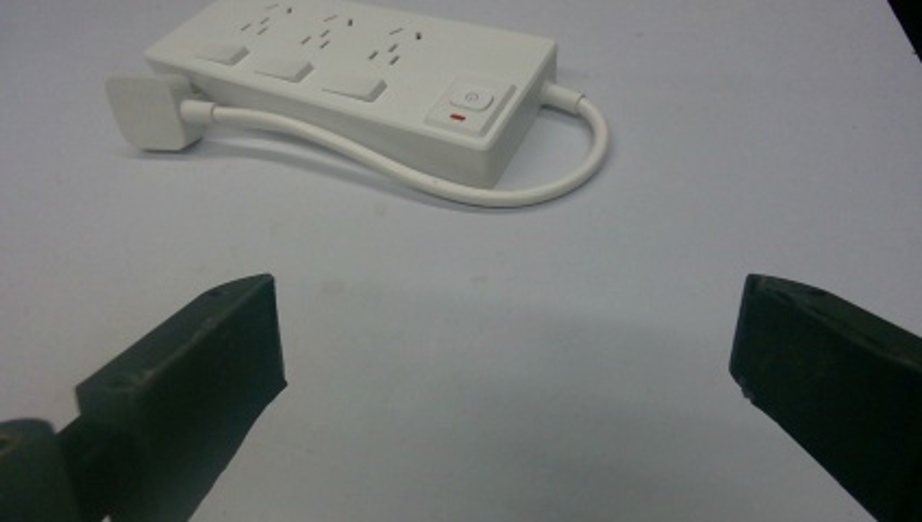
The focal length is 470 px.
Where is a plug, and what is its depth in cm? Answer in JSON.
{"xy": [148, 96], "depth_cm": 22.5}
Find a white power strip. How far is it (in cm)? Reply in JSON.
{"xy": [418, 92], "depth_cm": 21.4}
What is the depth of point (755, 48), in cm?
25.5
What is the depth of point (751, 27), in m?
0.27
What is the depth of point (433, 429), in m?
0.15
